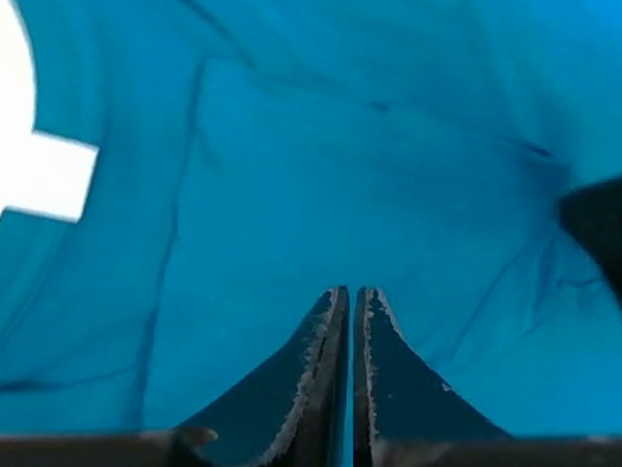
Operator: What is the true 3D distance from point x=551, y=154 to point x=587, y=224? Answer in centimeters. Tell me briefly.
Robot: Point x=587, y=224 lies at a distance from point x=551, y=154 of about 8.6 cm.
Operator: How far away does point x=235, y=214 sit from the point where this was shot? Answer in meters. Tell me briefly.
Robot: In camera coordinates, point x=235, y=214 has a depth of 0.263 m.
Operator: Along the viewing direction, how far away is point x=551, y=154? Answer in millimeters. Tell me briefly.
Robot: Along the camera's viewing axis, point x=551, y=154 is 305 mm out.
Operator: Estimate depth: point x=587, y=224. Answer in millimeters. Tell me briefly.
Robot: The distance from the camera to point x=587, y=224 is 228 mm.
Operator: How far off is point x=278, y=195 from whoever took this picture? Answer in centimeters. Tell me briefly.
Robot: The distance between the lens and point x=278, y=195 is 26.8 cm.
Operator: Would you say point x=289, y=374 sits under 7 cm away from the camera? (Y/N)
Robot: N.
